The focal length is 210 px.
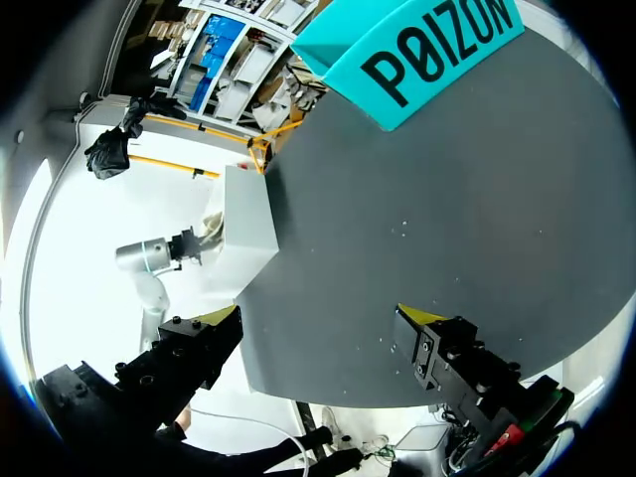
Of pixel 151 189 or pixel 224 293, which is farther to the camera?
pixel 151 189

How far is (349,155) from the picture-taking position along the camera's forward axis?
1.228 ft

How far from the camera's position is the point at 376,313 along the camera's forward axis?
0.946 ft

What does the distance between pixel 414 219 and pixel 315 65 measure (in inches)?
12.39

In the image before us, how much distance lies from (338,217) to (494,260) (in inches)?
10.52

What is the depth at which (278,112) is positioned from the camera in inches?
80.63

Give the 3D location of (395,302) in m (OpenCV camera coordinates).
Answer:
(0.105, 0.092, 0.268)

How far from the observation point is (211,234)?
615mm

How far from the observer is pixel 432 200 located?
245mm

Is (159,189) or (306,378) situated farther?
(159,189)

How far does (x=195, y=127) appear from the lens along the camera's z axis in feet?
5.148

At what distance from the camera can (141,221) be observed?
4.273ft

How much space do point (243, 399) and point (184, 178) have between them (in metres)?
2.021

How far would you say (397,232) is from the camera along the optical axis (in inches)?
11.13

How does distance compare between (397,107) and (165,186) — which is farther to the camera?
(165,186)

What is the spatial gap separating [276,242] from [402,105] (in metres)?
0.420

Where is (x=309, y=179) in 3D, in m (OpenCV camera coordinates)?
(-0.022, -0.127, 0.462)
